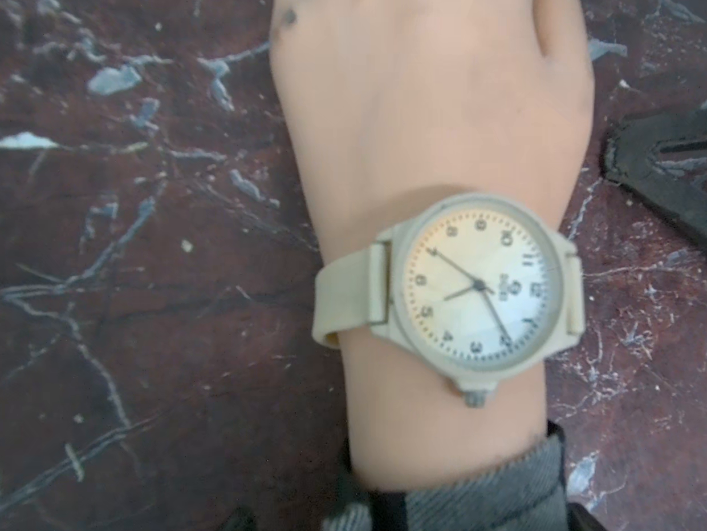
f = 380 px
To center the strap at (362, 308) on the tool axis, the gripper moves 1 centimetre left and 5 centimetres up.
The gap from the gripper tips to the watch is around 6 centimetres.
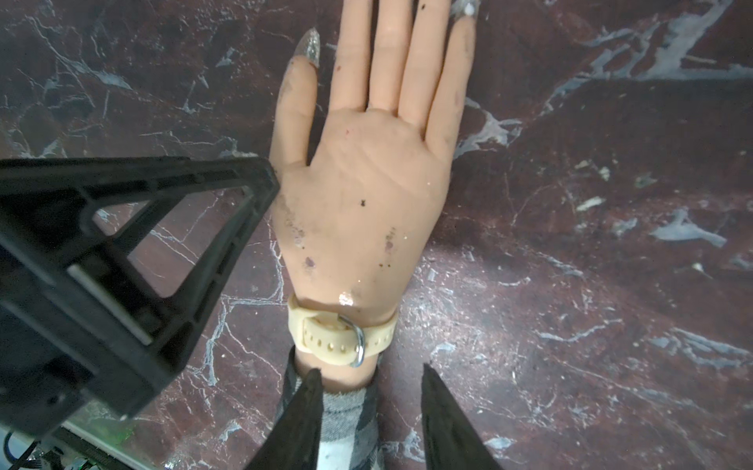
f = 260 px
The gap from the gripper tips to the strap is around 3 centimetres.
